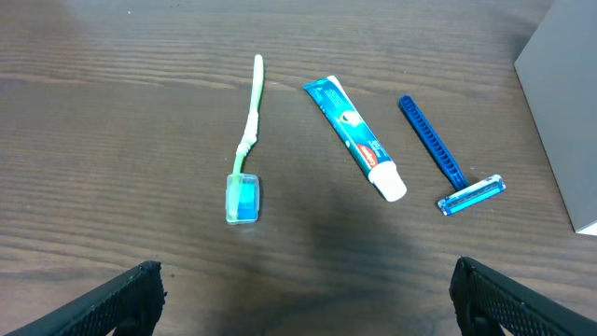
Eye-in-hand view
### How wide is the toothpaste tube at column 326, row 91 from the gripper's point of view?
Approximately 0.022 m.

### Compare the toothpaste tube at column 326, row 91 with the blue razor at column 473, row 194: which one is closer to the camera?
Closer: the blue razor

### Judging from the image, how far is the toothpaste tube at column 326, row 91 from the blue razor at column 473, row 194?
~0.143 m

